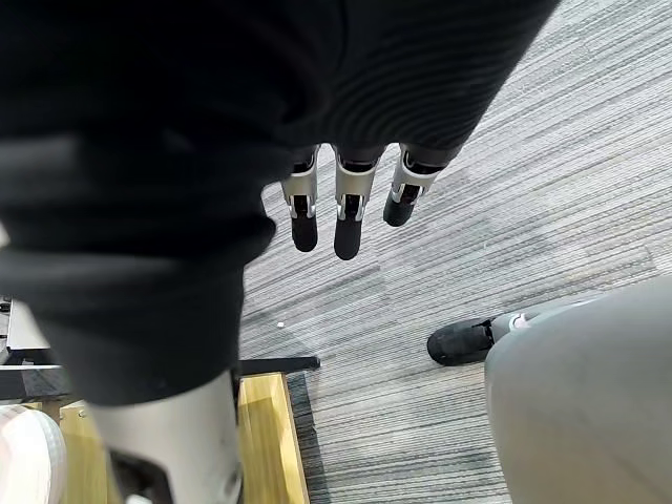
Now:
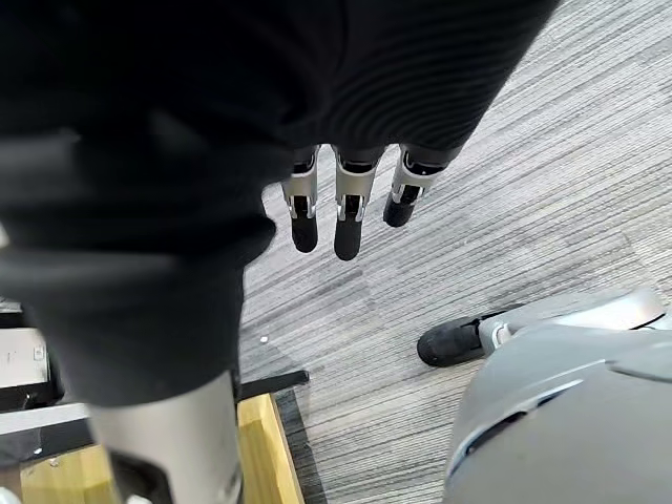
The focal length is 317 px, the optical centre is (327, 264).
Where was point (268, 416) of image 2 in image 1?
[278, 395]
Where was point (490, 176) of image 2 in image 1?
[515, 182]
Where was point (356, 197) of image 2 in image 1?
on the gripper
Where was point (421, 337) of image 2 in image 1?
[432, 335]
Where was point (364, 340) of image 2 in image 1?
[376, 333]
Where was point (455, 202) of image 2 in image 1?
[478, 205]
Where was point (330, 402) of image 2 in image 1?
[338, 389]
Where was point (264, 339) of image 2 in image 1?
[280, 324]
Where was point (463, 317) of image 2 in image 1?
[475, 318]
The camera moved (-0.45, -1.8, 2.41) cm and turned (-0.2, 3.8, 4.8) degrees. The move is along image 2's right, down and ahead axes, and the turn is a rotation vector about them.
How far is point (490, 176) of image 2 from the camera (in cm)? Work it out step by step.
Match in image 1: (515, 182)
Lens distortion: small
With the camera's turn undone = (515, 182) rotated by (0.2, -3.8, -4.8) degrees = (481, 170)
Parallax in x = 481 − 490 = -9 px, too small to triangulate
Estimated depth ≈ 53.9 cm
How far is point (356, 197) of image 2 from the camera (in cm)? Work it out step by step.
Match in image 1: it moves with the camera, so can't triangulate
Estimated depth ≈ 14.2 cm
